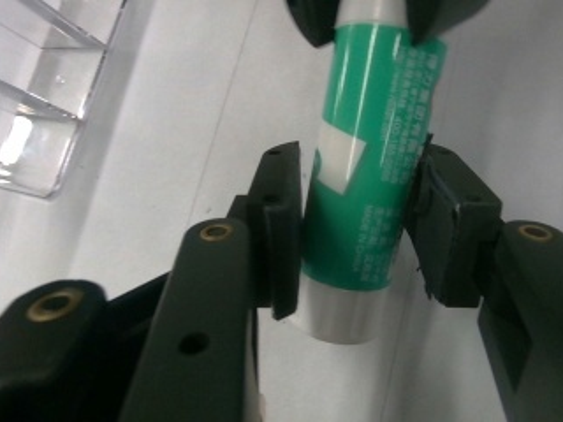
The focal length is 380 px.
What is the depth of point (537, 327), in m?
0.05
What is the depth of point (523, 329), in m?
0.06
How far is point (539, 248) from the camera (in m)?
0.06
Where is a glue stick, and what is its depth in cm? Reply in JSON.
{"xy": [384, 74], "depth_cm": 7.2}
